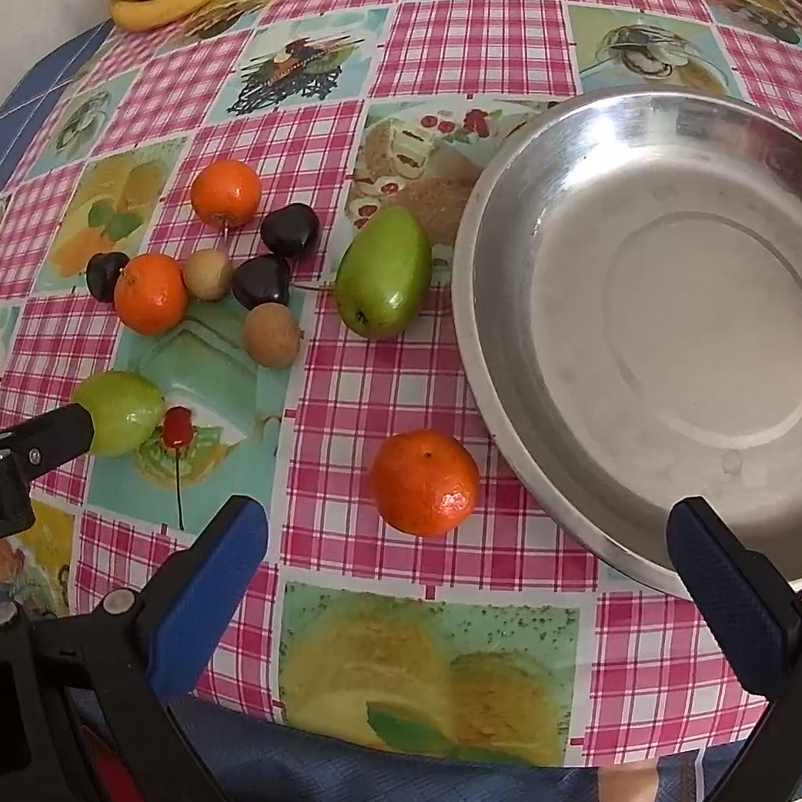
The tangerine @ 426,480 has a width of 3.5 cm.
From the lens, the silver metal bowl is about 18.8 cm away.
